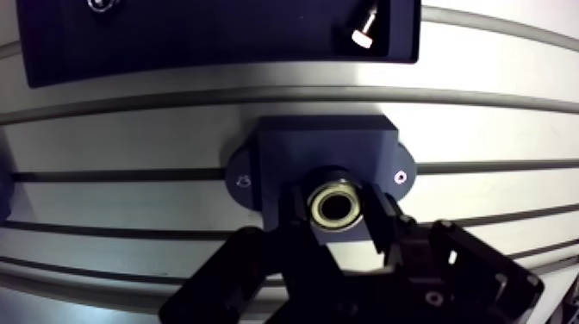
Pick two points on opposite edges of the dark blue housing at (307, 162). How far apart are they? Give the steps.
Actual size ≈ 10.4 cm
Edges: (225, 182), (399, 142)
Size in the image = √((399 − 225)² + (182 − 142)²) = 179 px
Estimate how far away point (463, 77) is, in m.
0.176
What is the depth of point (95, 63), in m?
0.165
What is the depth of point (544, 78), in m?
0.172
